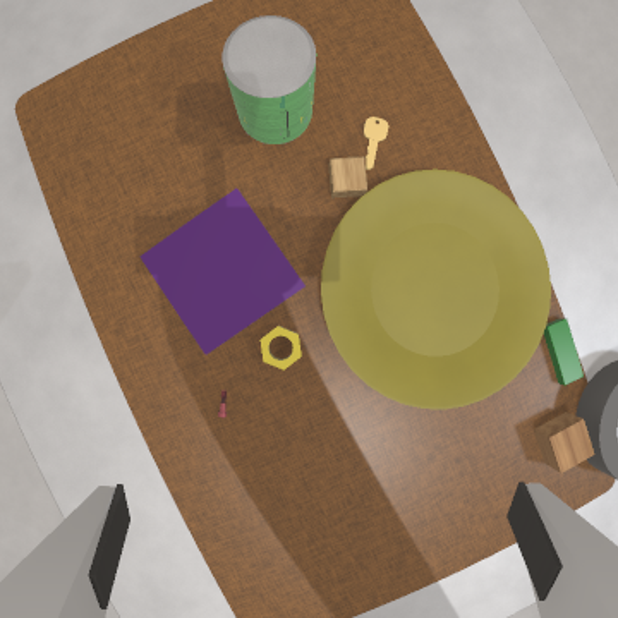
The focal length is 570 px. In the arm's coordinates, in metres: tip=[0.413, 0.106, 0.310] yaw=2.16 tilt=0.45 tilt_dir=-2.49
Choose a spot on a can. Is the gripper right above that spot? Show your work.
Can: at (272, 78)
Spot straight below the gripper: (303, 358)
Gap right in the image ≈ -0.024 m
Gap up in the image ≈ 0.200 m
Image right, in the arm's axes = (cos(yaw), sin(yaw)) = (cos(2.16), sin(2.16)) = (-0.556, 0.831)
Image up, in the arm's axes = (-sin(yaw), cos(yaw)) = (-0.831, -0.556)
Move = gap right × image right + gap up × image up = -0.024 × (-0.556, 0.831) + 0.200 × (-0.831, -0.556) = (-0.153, -0.131) m
New position = tip + move = (0.413, 0.106) + (-0.153, -0.131) = (0.260, -0.025) m
Distance to move = √((-0.153)² + (-0.131)²) = 0.201 m
Lined up (within 0.02 m)? 0.201 ≥ 0.02, so no
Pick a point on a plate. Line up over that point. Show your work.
Plate: at (436, 289)
Spot straight below the gripper: (303, 358)
Gap right in the image ≈ 0.115 m
Gap up in the image ≈ 0.061 m
Image right, in the arm's axes = (cos(yaw), sin(yaw)) = (cos(2.16), sin(2.16)) = (-0.556, 0.831)
Image up, in the arm's axes = (-sin(yaw), cos(yaw)) = (-0.831, -0.556)
Move = gap right × image right + gap up × image up = 0.115 × (-0.556, 0.831) + 0.061 × (-0.831, -0.556) = (-0.115, 0.062) m
New position = tip + move = (0.413, 0.106) + (-0.115, 0.062) = (0.298, 0.168) m
Distance to move = √((-0.115)² + 0.062²) = 0.131 m
Lined up before the move (within 0.02 m)? 0.131 ≥ 0.02, so no
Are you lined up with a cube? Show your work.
Cube: at (347, 177)
Spot straight below the gripper: (303, 358)
Gap right in the image ≈ 0.035 m
Gap up in the image ≈ 0.151 m
Image right, in the arm's axes = (cos(yaw), sin(yaw)) = (cos(2.16), sin(2.16)) = (-0.556, 0.831)
Image up, in the arm's axes = (-sin(yaw), cos(yaw)) = (-0.831, -0.556)
Move = gap right × image right + gap up × image up = 0.035 × (-0.556, 0.831) + 0.151 × (-0.831, -0.556) = (-0.145, -0.055) m
New position = tip + move = (0.413, 0.106) + (-0.145, -0.055) = (0.268, 0.051) m
Distance to move = √((-0.145)² + (-0.055)²) = 0.155 m
Lined up (within 0.02 m)? 0.155 ≥ 0.02, so no
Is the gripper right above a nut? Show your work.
Nut: at (272, 357)
Spot straight below the gripper: (303, 358)
Gap right in the image ≈ -0.026 m
Gap up in the image ≈ 0.001 m
Image right, in the arm's axes = (cos(yaw), sin(yaw)) = (cos(2.16), sin(2.16)) = (-0.556, 0.831)
Image up, in the arm's axes = (-sin(yaw), cos(yaw)) = (-0.831, -0.556)
Move = gap right × image right + gap up × image up = -0.026 × (-0.556, 0.831) + 0.001 × (-0.831, -0.556) = (0.014, -0.022) m
New position = tip + move = (0.413, 0.106) + (0.014, -0.022) = (0.427, 0.084) m
Distance to move = √(0.014² + (-0.022)²) = 0.026 m
Lined up (within 0.02 m)? 0.026 ≥ 0.02, so no
